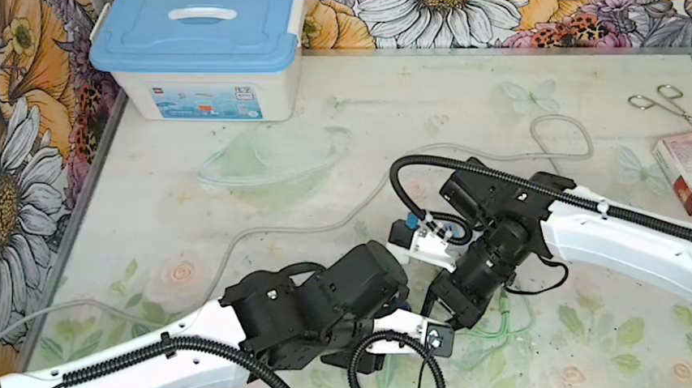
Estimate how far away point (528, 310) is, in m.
0.904
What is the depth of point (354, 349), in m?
0.650
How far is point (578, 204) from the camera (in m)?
0.588
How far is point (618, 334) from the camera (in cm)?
88.1
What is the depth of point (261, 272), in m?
0.578
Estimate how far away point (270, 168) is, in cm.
106.5
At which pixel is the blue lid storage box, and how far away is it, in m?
(176, 66), 0.990 m
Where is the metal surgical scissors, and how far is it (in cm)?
(670, 95), 117.1 cm
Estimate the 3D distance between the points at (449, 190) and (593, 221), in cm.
19.5
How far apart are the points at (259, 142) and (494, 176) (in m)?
0.614
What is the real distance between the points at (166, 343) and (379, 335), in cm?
24.0
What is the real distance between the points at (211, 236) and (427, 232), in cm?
40.6
